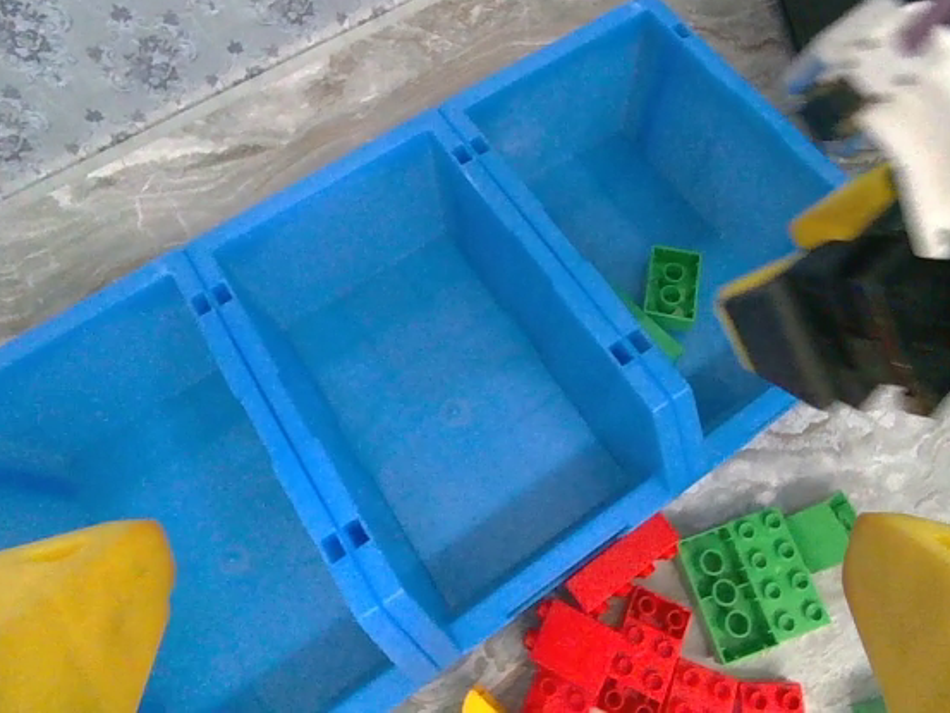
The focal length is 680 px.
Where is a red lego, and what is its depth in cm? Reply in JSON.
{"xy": [629, 559], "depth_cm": 35.4}
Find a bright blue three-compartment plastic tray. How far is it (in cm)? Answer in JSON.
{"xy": [385, 402], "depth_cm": 41.9}
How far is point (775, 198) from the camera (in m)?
0.391
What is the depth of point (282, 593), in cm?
37.7
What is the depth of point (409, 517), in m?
0.392
